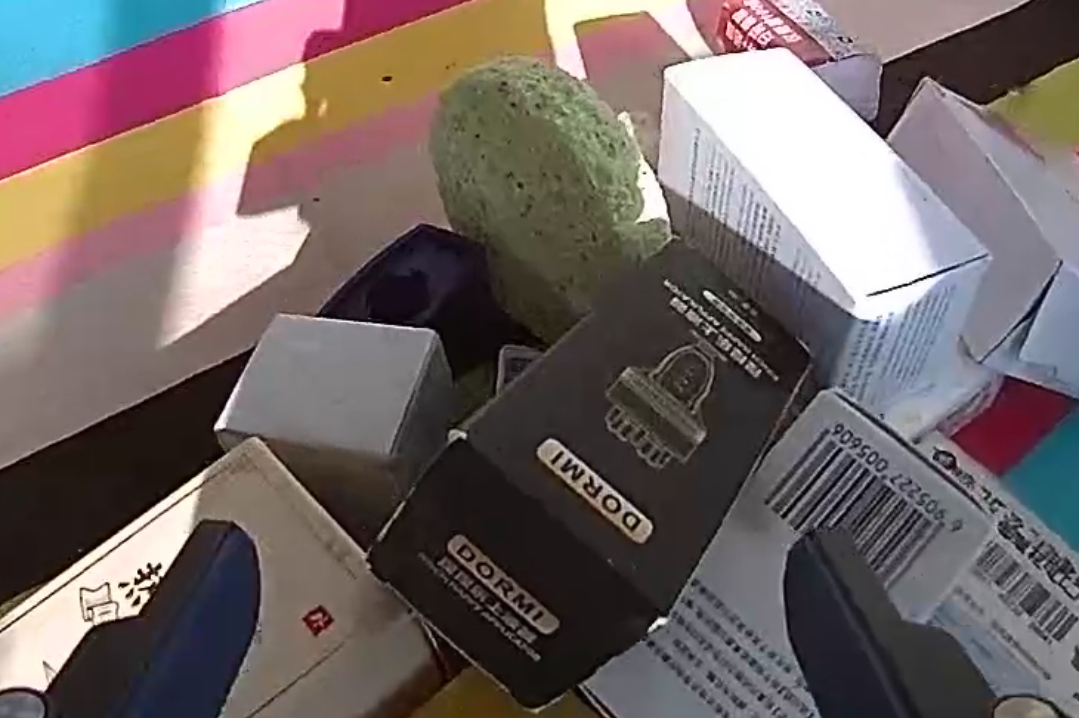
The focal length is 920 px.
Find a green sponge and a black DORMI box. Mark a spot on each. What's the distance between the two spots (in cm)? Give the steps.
Green sponge: pixel (538, 170), depth ≈ 20.4 cm
Black DORMI box: pixel (555, 531), depth ≈ 12.2 cm
Offset in the image plane ≈ 6.2 cm
Depth offset = 20.4 − 12.2 = 8.2 cm
Distance = √(offset in the image plane² + depth offset²) = √(6.2² + 8.2²) = 10.3 cm
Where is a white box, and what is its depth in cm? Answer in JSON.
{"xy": [785, 189], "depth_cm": 17.8}
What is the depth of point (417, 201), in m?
0.292
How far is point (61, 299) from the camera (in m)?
0.265
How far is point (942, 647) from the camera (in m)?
0.084
